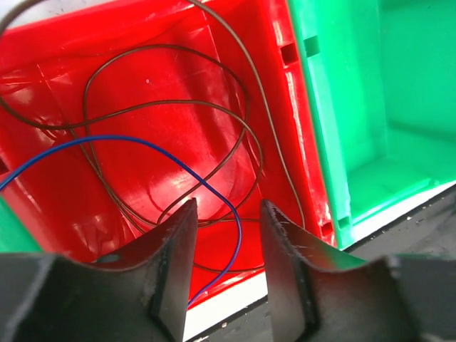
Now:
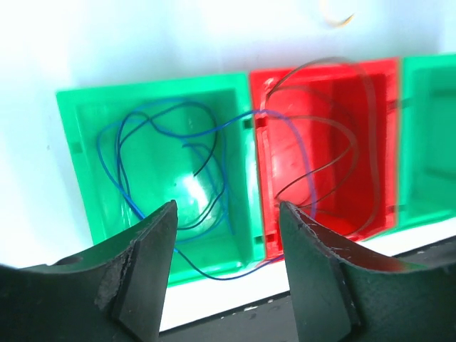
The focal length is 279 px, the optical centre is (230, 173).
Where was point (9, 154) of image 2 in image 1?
out of view
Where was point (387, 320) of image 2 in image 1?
on the gripper
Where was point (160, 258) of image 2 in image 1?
on the gripper
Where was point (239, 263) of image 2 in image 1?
hidden
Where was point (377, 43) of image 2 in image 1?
out of view
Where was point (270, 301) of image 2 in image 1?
[225, 324]
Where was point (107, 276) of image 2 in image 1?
on the gripper
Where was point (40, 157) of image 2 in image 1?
out of view
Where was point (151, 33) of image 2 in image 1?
out of view
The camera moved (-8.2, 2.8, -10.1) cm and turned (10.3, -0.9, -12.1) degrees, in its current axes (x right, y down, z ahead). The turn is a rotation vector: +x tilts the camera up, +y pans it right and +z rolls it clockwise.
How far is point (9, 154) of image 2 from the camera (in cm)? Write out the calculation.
Match in image 1: out of view, so can't triangulate
Estimated depth ≈ 23.4 cm
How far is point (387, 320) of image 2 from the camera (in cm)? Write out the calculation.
Match in image 1: it moves with the camera, so can't triangulate
Estimated depth ≈ 5.4 cm
